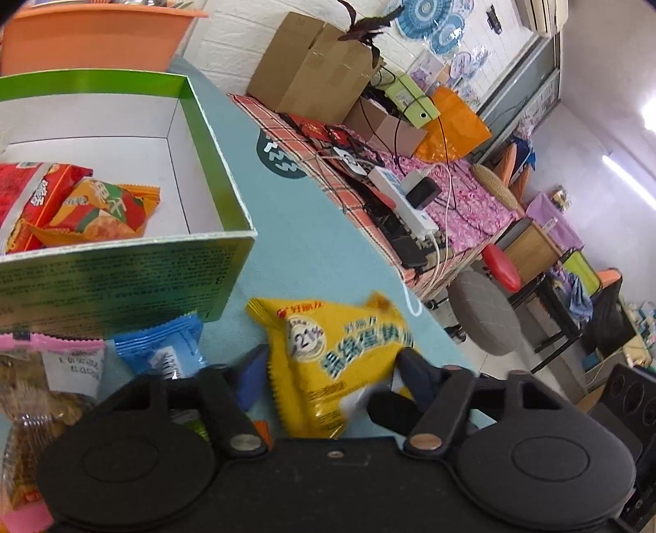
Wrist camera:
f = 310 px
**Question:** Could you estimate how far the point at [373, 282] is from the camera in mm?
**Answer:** about 265 millimeters

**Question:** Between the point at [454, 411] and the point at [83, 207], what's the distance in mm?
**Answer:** about 178 millimeters

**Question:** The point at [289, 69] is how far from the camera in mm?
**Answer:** about 567 millimeters

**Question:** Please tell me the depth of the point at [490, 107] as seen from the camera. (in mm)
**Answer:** about 1611 millimeters

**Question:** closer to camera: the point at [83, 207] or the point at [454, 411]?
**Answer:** the point at [454, 411]

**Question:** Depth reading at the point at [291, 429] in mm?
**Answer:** about 131 millimeters

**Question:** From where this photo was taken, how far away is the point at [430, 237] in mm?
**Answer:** about 609 millimeters

